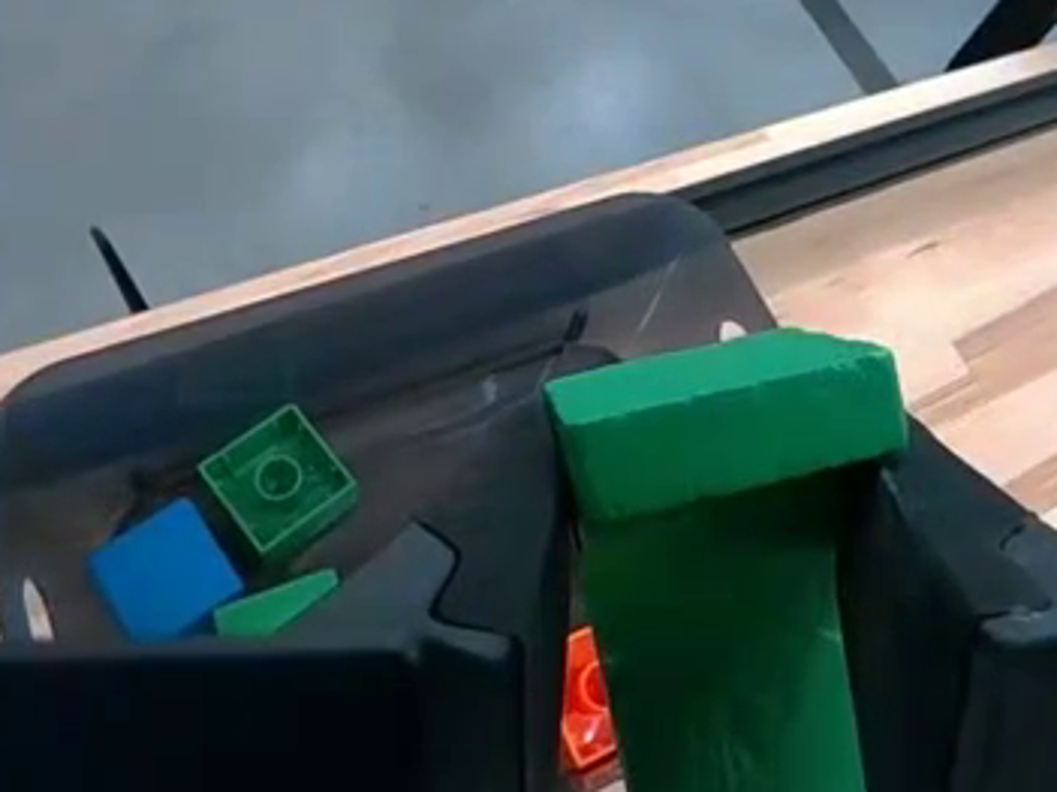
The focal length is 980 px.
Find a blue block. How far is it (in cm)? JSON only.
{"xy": [161, 570], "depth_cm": 24.6}
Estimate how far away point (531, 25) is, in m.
1.571
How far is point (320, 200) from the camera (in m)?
1.344
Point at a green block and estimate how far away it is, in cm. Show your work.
Position in the image: (281, 486)
Edge pixels: (243, 434), (320, 534)
Size in the image = sqrt((320 - 243)**2 + (534 - 434)**2) = 126 px
True size ~ 3.5 cm
Depth = focal length * true size / size in the image = 980 * 3.5 / 126 = 27.2 cm
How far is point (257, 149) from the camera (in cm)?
136.4
